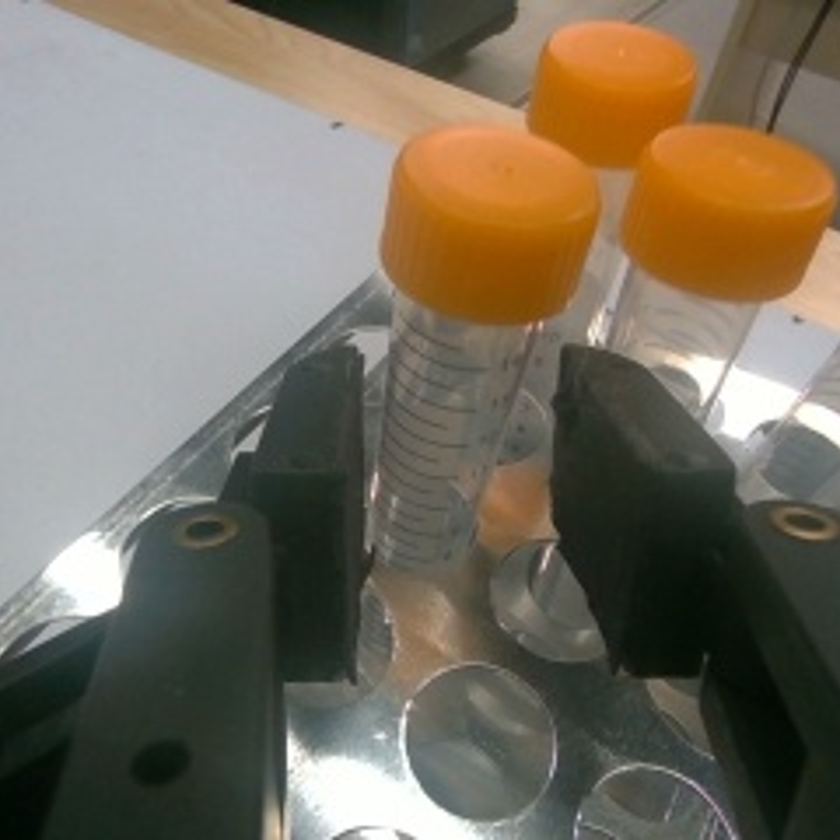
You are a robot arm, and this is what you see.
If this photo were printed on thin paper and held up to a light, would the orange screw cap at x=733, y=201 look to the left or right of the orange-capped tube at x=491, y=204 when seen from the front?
right

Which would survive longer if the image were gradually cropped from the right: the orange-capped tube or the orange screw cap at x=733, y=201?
the orange-capped tube

